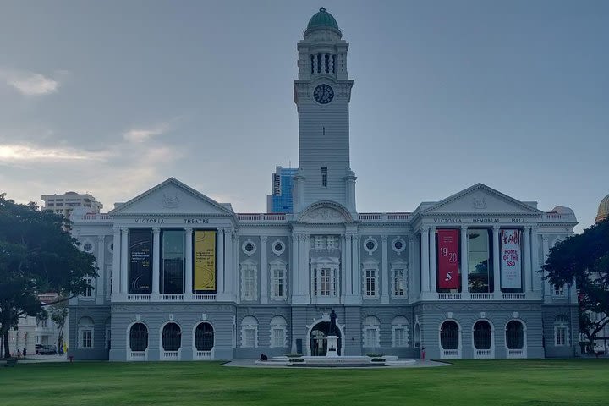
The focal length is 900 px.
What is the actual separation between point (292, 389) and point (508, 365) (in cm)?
2737

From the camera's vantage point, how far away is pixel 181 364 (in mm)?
70562

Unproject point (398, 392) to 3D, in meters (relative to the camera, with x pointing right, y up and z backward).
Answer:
(4.11, -8.23, -39.12)

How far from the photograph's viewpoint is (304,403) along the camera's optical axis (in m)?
34.0

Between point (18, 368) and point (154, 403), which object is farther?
point (18, 368)

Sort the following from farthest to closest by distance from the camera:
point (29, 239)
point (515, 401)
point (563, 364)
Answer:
point (29, 239) > point (563, 364) > point (515, 401)

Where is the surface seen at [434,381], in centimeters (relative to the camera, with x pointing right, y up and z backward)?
(655, -903, -4534)

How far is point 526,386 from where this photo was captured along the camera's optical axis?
41688 mm

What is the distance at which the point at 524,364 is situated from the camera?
65.1 meters

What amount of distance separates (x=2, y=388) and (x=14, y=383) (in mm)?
4026

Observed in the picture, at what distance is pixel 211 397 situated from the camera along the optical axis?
36812mm

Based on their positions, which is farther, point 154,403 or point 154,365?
point 154,365

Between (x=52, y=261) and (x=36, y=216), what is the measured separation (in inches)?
170

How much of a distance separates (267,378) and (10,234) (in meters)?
36.5

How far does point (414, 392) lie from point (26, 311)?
4807 cm

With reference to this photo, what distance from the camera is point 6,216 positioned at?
7550cm

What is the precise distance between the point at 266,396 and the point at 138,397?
5.34 m

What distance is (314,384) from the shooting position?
44.2 metres

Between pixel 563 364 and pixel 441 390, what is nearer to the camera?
pixel 441 390

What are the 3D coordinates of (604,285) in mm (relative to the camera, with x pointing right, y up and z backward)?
(26415, -7265, -79125)

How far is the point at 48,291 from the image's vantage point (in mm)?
79312

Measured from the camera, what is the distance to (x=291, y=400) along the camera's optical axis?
35469mm

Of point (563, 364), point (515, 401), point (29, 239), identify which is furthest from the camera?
point (29, 239)
